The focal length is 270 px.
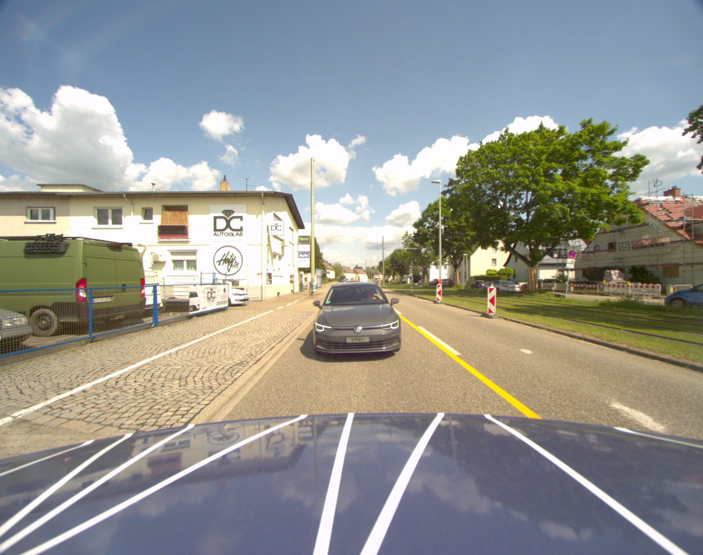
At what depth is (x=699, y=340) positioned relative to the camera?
23.3 feet

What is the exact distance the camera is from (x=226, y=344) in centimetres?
671

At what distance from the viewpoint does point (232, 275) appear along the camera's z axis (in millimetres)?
17862

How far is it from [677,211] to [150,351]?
42.6m

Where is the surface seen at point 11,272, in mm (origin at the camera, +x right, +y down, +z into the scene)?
(-8486, -114, 6634)

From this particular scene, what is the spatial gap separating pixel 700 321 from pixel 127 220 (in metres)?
29.8

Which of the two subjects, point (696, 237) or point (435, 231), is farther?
point (435, 231)

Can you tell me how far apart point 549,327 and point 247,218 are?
17.2m

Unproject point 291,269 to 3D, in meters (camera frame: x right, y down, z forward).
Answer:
(-5.69, -0.69, 25.22)

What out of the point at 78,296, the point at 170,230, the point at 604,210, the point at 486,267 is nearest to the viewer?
the point at 78,296

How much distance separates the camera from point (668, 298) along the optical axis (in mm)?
12937

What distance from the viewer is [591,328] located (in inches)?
343

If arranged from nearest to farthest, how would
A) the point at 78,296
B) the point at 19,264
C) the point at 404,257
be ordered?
1. the point at 78,296
2. the point at 19,264
3. the point at 404,257

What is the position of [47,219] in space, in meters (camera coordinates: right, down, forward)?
(-23.32, -4.42, 20.45)

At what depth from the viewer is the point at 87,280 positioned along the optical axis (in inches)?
269

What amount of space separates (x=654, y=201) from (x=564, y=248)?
31.7ft

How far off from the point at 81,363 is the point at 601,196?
92.6 feet

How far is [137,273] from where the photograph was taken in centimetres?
841

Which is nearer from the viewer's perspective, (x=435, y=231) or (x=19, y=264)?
(x=19, y=264)

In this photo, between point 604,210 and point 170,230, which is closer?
point 170,230

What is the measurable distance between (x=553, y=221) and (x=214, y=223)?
2439 centimetres

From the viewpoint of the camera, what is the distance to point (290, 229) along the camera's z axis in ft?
83.2

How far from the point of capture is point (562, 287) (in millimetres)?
31884
